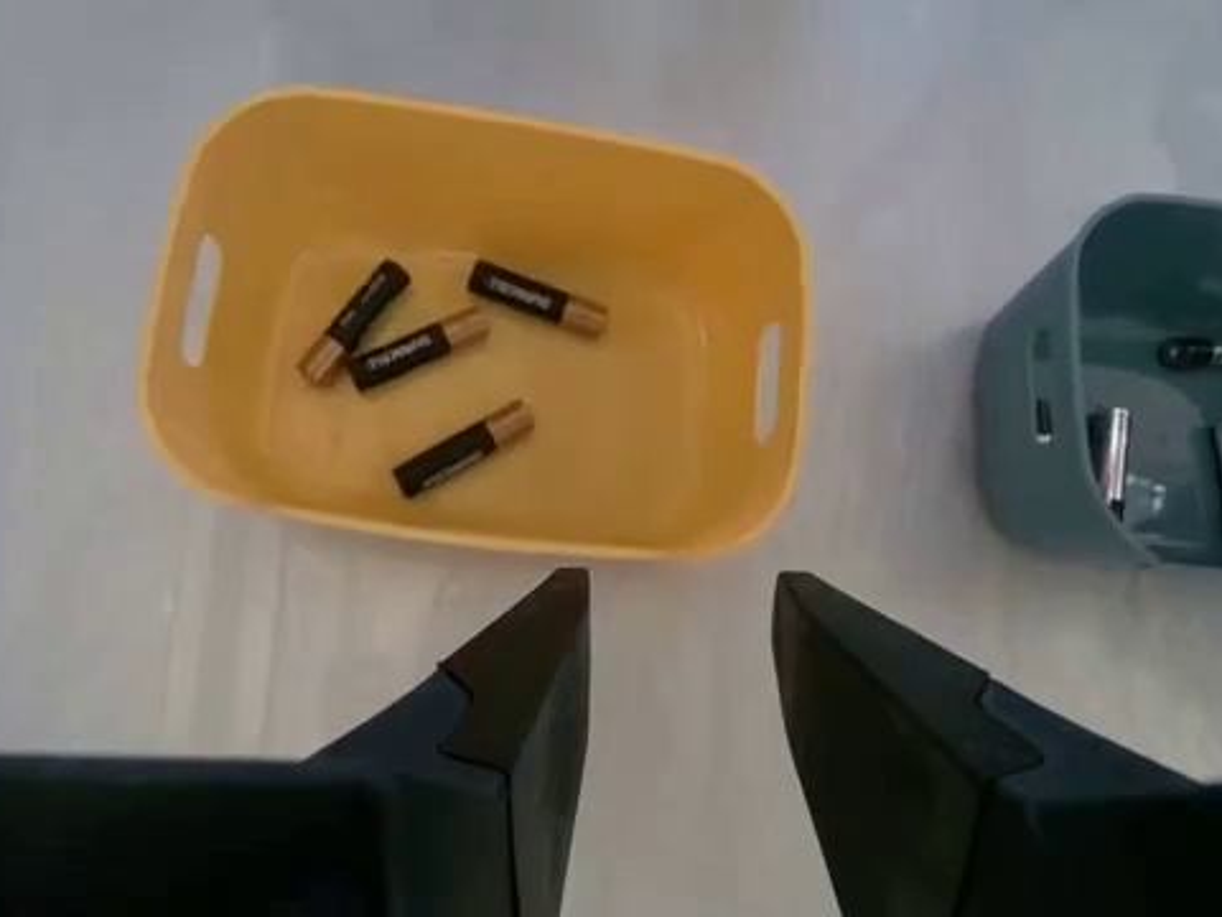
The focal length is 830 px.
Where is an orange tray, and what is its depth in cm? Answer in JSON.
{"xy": [487, 179], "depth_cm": 22.5}
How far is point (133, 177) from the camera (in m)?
0.252
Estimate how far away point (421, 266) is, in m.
0.253
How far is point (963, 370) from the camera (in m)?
0.277
